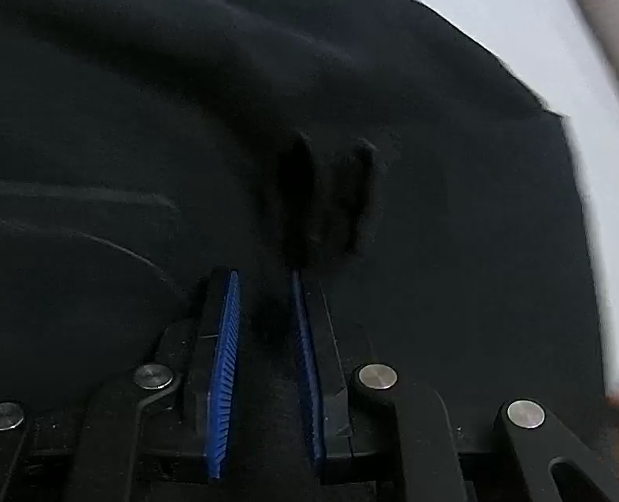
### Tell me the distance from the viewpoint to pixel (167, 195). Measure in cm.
12.5 cm from the camera.

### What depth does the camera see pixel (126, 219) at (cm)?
The depth is 11.7 cm.

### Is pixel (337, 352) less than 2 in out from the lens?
No

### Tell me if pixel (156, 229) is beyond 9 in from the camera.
No

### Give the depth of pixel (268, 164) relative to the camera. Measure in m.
Approximately 0.143 m.

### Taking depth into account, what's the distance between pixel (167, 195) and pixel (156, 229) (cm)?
Looks like 1.0 cm.

